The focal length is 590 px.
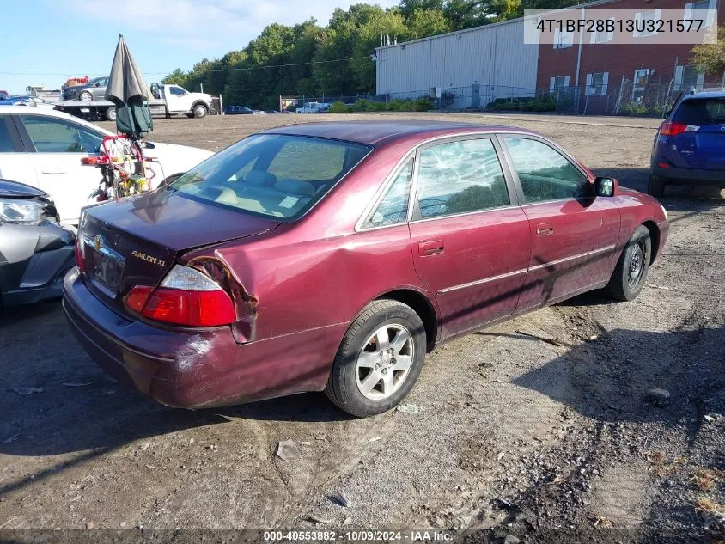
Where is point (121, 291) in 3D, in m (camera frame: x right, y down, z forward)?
(-1.24, 0.10, 3.01)

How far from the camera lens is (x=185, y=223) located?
10.1 ft

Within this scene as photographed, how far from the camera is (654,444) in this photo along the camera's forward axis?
3.20m

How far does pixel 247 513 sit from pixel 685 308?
4.27m

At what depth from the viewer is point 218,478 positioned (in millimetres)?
2886

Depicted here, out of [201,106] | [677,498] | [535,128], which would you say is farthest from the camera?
[201,106]

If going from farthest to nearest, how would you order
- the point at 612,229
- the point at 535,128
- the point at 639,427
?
1. the point at 535,128
2. the point at 612,229
3. the point at 639,427

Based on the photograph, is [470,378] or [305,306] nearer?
[305,306]

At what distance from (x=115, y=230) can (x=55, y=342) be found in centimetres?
178

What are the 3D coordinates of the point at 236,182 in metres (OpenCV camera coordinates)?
(-0.78, -0.56, 3.64)

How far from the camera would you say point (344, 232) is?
3.09 metres

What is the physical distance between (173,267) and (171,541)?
3.91ft

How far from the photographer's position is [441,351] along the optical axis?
14.2ft

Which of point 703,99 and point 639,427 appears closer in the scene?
point 639,427

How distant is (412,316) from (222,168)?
1615 mm

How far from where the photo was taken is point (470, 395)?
3.72 meters

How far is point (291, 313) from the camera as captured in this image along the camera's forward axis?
289cm

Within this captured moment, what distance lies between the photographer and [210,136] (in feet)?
68.0

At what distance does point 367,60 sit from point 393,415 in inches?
3069

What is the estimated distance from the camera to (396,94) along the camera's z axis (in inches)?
2448

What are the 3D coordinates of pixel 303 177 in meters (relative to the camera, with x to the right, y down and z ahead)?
(-0.34, -0.55, 3.42)

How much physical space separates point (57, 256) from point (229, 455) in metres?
2.73

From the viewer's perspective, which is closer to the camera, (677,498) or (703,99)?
(677,498)
